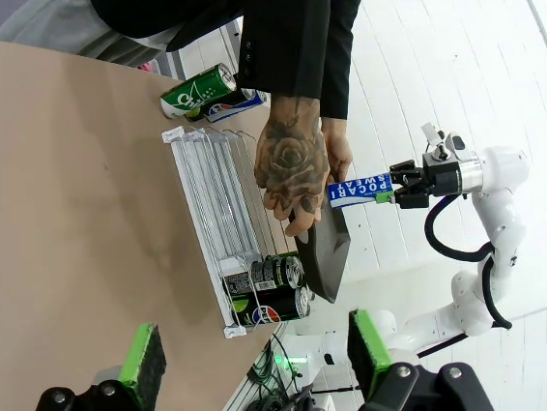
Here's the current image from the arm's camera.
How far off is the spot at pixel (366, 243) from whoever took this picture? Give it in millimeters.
1725 millimeters
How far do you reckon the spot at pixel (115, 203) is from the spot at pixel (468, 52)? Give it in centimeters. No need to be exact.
165 centimeters
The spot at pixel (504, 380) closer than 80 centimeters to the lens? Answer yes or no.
no
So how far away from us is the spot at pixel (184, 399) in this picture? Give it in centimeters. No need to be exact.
44 centimeters
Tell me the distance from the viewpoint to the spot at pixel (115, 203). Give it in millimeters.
427 millimeters
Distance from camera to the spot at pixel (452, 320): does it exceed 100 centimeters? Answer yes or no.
no
